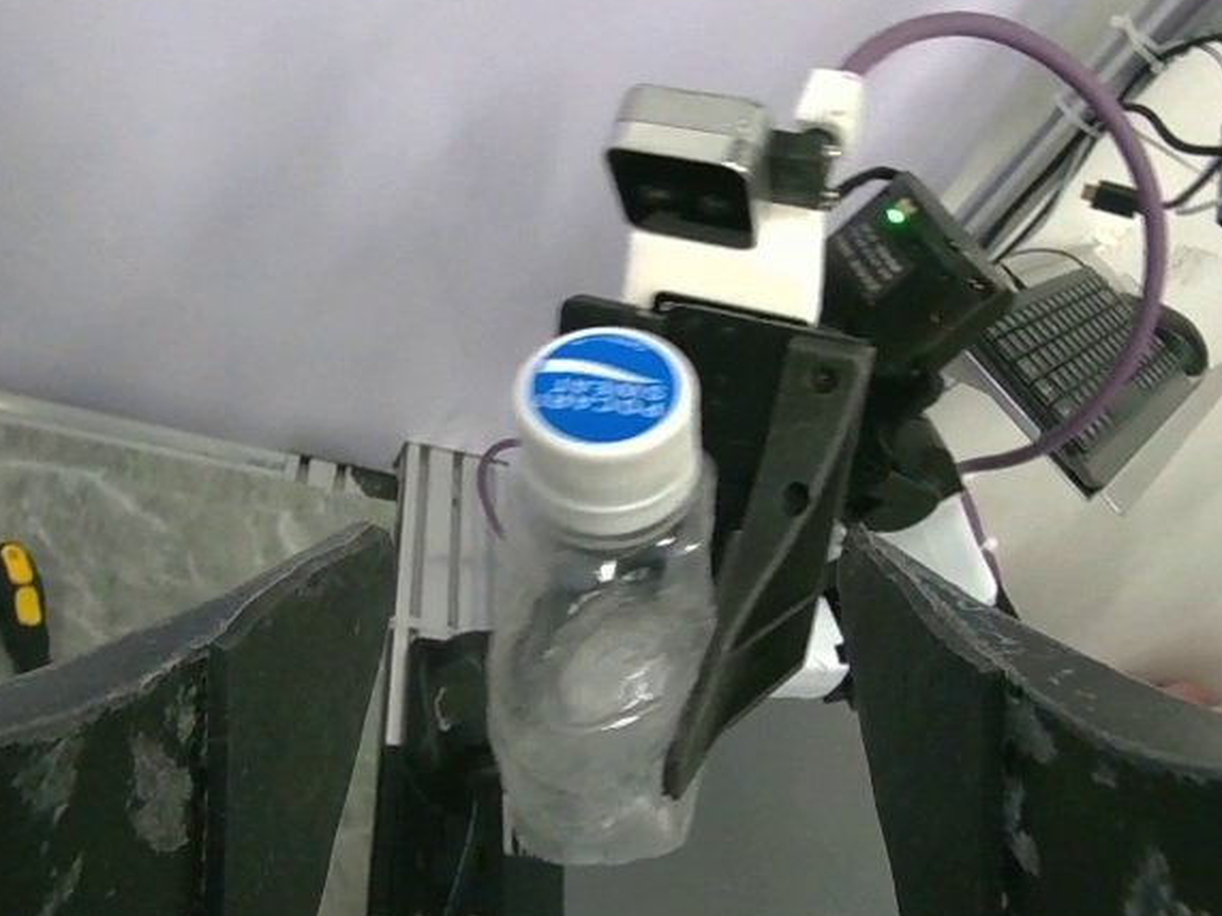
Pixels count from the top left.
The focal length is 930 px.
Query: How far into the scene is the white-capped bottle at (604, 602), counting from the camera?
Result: 0.167m or so.
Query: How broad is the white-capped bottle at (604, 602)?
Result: Close to 0.044m.
